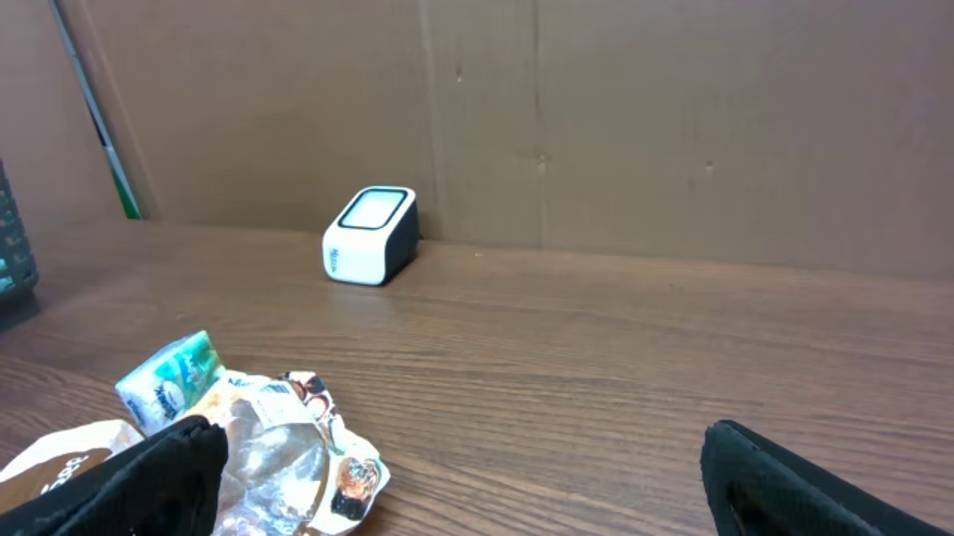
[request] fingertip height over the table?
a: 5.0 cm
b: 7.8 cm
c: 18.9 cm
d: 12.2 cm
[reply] c
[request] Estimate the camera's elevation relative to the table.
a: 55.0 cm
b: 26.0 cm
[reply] b
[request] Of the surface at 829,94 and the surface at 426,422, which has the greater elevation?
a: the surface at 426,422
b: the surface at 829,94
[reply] b
